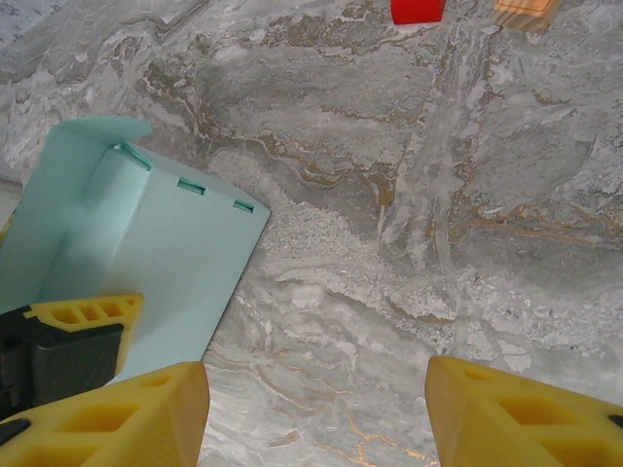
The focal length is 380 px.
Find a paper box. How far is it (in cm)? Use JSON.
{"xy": [115, 218], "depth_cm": 19.9}
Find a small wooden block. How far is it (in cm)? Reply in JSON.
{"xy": [527, 15], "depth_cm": 20.3}
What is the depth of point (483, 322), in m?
0.199
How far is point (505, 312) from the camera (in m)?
0.194
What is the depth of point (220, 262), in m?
0.257
